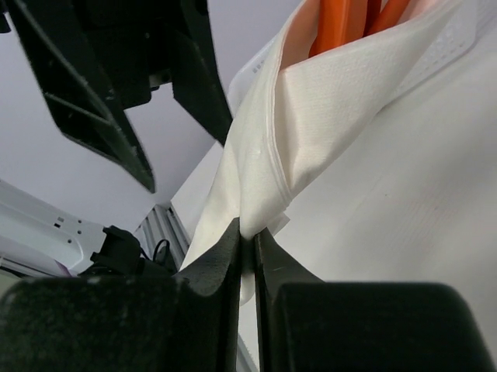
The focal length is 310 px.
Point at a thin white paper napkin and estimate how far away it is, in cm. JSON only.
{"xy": [306, 108], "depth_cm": 10.0}
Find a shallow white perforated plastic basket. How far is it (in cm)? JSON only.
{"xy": [454, 40], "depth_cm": 33.4}
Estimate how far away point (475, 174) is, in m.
0.273
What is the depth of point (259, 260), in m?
0.094
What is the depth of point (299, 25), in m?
0.099
